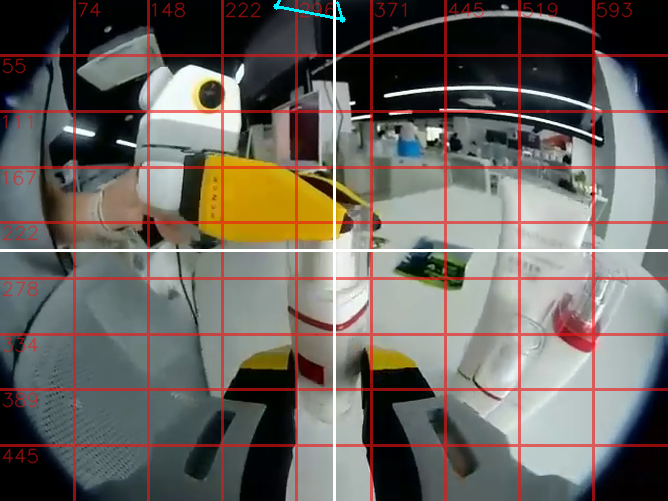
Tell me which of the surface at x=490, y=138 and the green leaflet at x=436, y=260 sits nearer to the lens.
The closer one is the green leaflet at x=436, y=260.
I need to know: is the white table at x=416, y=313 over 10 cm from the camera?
yes
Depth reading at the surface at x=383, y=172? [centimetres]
Its depth is about 322.3 cm.
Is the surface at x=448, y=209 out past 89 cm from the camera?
no
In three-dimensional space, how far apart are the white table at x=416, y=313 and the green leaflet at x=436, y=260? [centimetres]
Just about 14.7 cm.
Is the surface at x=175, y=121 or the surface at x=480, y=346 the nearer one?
The closer one is the surface at x=175, y=121.
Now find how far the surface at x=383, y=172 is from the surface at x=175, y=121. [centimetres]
Best guess: 345.8 cm.
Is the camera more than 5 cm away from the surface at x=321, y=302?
yes
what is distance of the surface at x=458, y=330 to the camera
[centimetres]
About 22.6 cm.
